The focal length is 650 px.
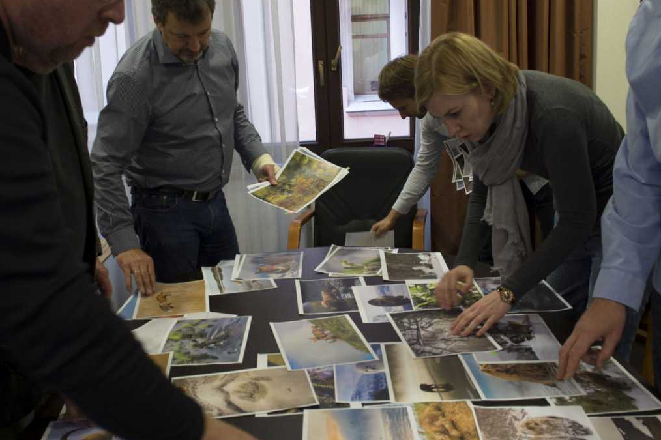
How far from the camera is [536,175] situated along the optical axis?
2.05 meters

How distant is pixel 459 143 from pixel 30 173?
5.33ft

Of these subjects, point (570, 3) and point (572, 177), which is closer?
point (572, 177)

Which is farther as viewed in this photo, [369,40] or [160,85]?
[369,40]

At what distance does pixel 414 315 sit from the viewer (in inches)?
64.7

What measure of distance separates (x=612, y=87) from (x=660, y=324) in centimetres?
244

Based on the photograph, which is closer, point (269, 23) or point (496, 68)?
point (496, 68)

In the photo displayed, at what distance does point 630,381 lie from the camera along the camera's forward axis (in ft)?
4.22

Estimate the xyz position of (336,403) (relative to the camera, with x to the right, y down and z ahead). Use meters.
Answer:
(0.01, 0.34, 1.21)

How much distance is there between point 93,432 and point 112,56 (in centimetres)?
287

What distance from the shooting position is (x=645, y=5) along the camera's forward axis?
4.56ft

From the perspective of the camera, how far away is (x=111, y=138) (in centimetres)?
223

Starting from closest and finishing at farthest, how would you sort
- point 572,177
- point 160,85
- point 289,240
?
point 572,177
point 160,85
point 289,240

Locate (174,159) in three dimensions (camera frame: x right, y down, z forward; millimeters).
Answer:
(-587, -228, 2398)

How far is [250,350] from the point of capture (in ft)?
4.80

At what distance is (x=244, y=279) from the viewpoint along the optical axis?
201cm

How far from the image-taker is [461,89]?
1.70m

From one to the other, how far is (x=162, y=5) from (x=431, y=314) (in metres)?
1.38

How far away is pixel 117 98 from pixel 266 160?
612mm

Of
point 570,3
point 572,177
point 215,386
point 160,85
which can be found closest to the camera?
point 215,386

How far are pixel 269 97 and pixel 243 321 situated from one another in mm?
2211

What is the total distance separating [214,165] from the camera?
8.22 ft

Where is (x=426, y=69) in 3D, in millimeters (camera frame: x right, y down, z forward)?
(256, -404, 1738)
